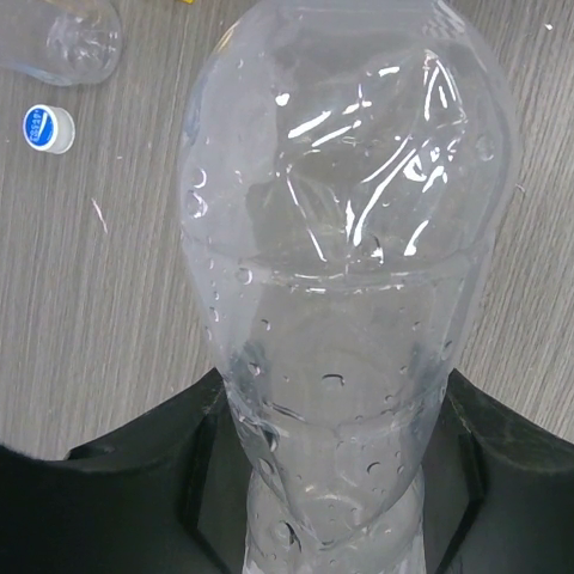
The segment joining the cap seen at (49, 126) and the wider bottle seen at (53, 38) has a length of 7.1 cm.
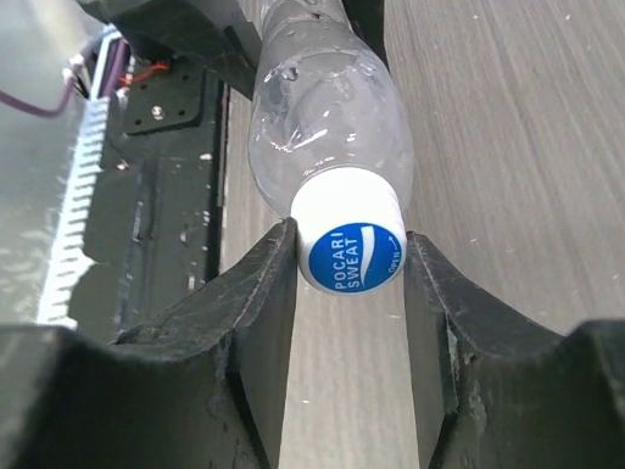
The segment joining the cap seen at (345, 211) and the wider bottle seen at (330, 155) has a length of 2.6 cm.
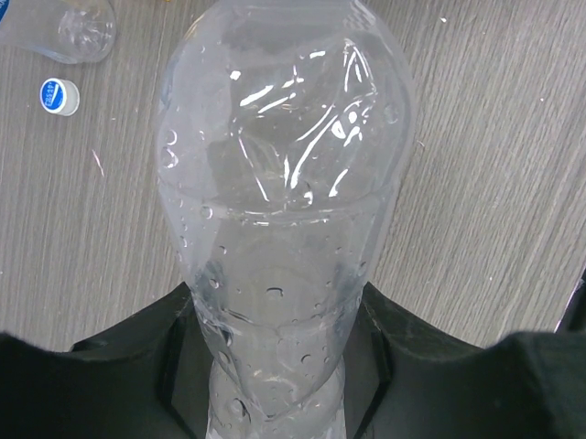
The segment joining the cap seen at (60, 96) and the wider bottle seen at (60, 27) has a length of 7.3 cm.
